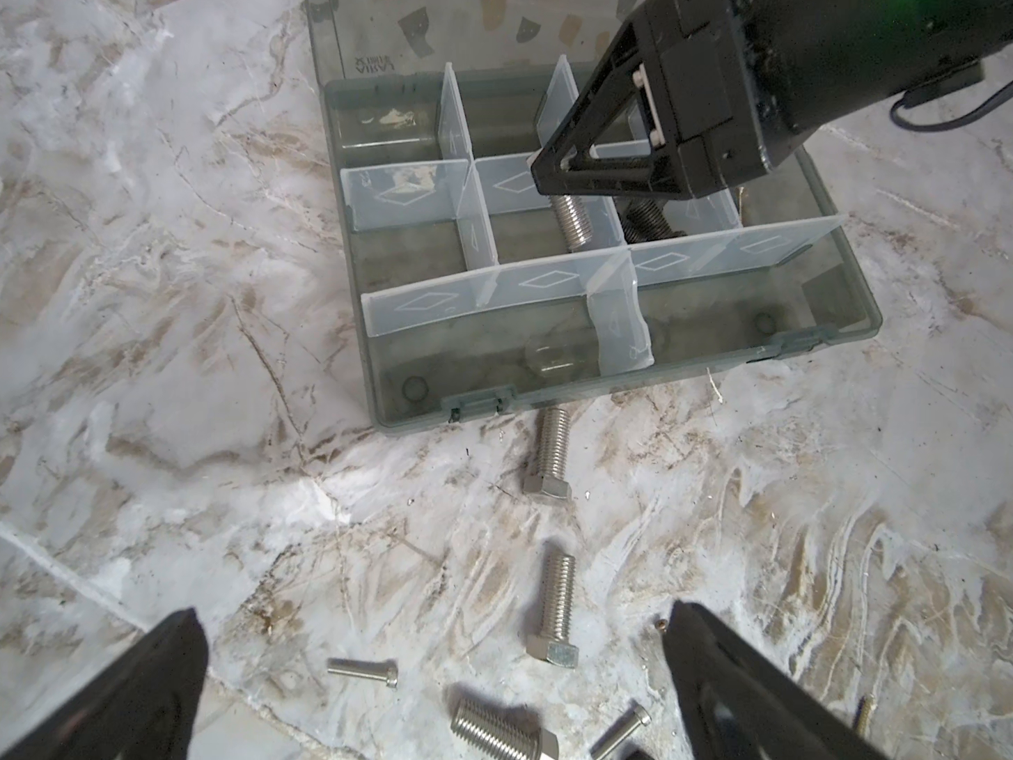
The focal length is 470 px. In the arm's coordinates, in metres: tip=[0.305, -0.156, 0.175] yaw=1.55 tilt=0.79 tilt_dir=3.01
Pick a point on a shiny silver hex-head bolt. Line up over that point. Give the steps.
Shiny silver hex-head bolt: at (547, 646)
Going straight down, the gripper lands at: (401, 579)
Offset right in the image ≈ 0.071 m
Offset up in the image ≈ -0.029 m
Image right, in the arm's axes = (cos(yaw), sin(yaw)) = (cos(1.55), sin(1.55)) = (0.021, 1.000)
Image up, in the arm's axes = (-sin(yaw), cos(yaw)) = (-1.000, 0.021)
Move = offset right * image right + offset up * image up = 0.071 * (0.021, 1.000) + (-0.029) * (-1.000, 0.021) = (0.030, 0.070) m
New position = tip + move = (0.305, -0.156) + (0.030, 0.070) = (0.335, -0.086) m
Distance to move = sqrt(0.030^2 + 0.070^2) = 0.076 m
Already lined up (within 0.02 m)? 0.076 >= 0.02, so no
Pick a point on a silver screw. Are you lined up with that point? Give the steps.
Silver screw: at (477, 724)
Going straight down, the gripper lands at: (401, 579)
Offset right in the image ≈ 0.037 m
Offset up in the image ≈ -0.061 m
Image right, in the arm's axes = (cos(yaw), sin(yaw)) = (cos(1.55), sin(1.55)) = (0.021, 1.000)
Image up, in the arm's axes = (-sin(yaw), cos(yaw)) = (-1.000, 0.021)
Move = offset right * image right + offset up * image up = 0.037 * (0.021, 1.000) + (-0.061) * (-1.000, 0.021) = (0.062, 0.036) m
New position = tip + move = (0.305, -0.156) + (0.062, 0.036) = (0.367, -0.120) m
Distance to move = sqrt(0.062^2 + 0.036^2) = 0.072 m
Lined up (within 0.02 m)? 0.072 >= 0.02, so no
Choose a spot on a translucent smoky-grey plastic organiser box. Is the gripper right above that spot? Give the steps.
Translucent smoky-grey plastic organiser box: at (496, 321)
Going straight down, the gripper lands at: (401, 579)
Offset right in the image ≈ 0.058 m
Offset up in the image ≈ 0.140 m
Image right, in the arm's axes = (cos(yaw), sin(yaw)) = (cos(1.55), sin(1.55)) = (0.021, 1.000)
Image up, in the arm's axes = (-sin(yaw), cos(yaw)) = (-1.000, 0.021)
Move = offset right * image right + offset up * image up = 0.058 * (0.021, 1.000) + 0.140 * (-1.000, 0.021) = (-0.139, 0.061) m
New position = tip + move = (0.305, -0.156) + (-0.139, 0.061) = (0.166, -0.095) m
Distance to move = sqrt((-0.139)^2 + 0.061^2) = 0.152 m
Lined up (within 0.02 m)? 0.152 >= 0.02, so no
